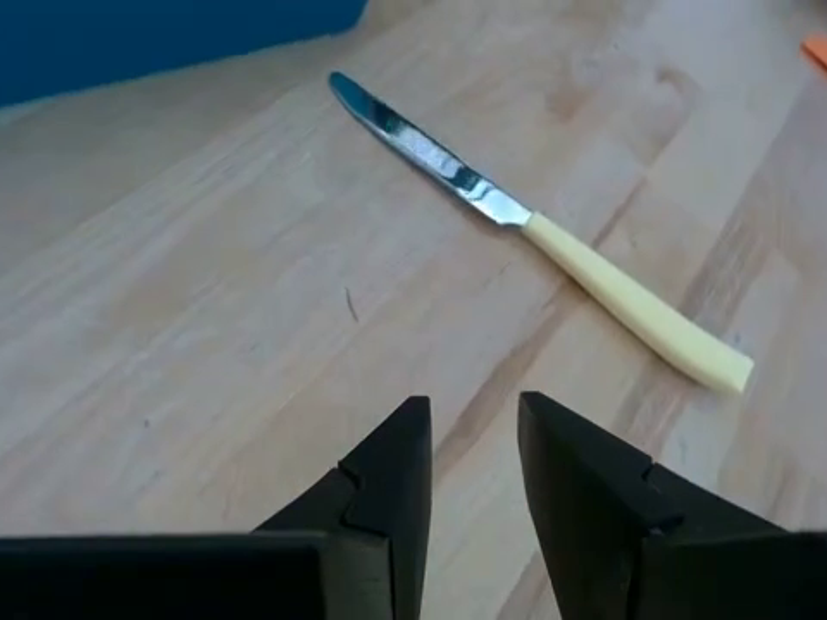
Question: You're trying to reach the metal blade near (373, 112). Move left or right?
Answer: left

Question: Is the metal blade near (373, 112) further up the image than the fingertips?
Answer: yes

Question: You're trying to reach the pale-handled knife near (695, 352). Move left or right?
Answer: right

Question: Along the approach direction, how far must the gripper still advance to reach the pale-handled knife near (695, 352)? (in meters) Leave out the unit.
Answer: 0.111

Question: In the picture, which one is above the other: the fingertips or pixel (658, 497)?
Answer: the fingertips

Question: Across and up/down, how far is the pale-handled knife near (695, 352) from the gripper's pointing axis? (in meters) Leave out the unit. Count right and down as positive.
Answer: 0.102, 0.035

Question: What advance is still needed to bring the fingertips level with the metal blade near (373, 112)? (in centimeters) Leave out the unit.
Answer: 15.7

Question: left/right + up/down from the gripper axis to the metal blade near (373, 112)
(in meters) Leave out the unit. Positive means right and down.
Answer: -0.030, -0.056

